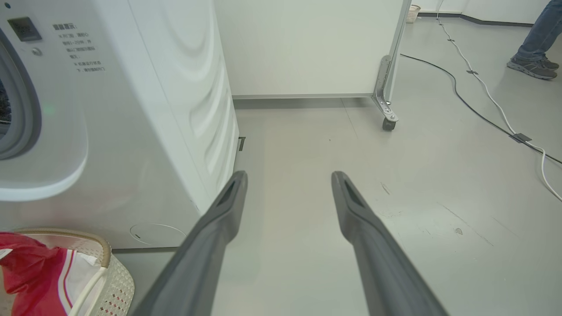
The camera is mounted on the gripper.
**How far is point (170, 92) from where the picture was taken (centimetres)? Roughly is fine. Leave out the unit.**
31

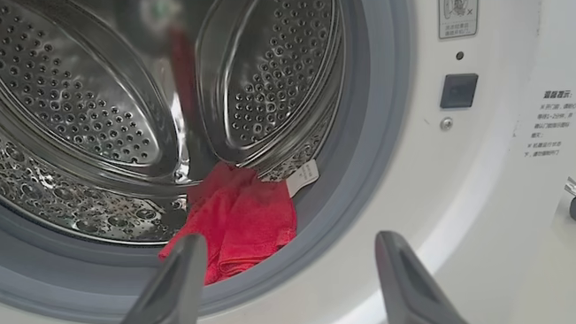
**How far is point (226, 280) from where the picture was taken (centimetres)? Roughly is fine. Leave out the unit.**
31

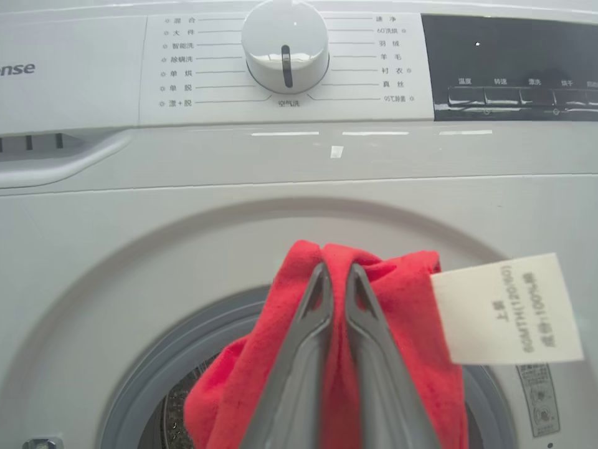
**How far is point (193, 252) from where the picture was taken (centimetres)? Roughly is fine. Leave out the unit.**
22

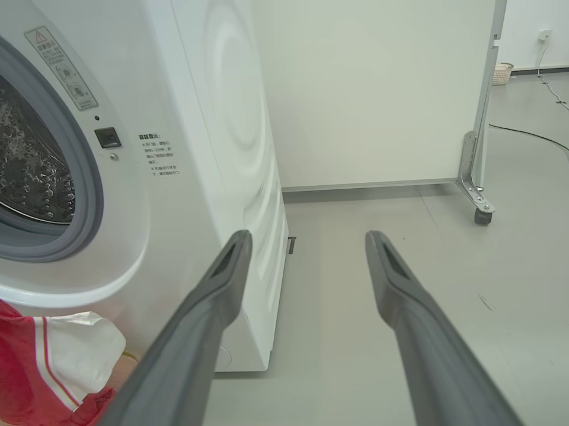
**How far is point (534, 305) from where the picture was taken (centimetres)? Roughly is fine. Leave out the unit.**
58

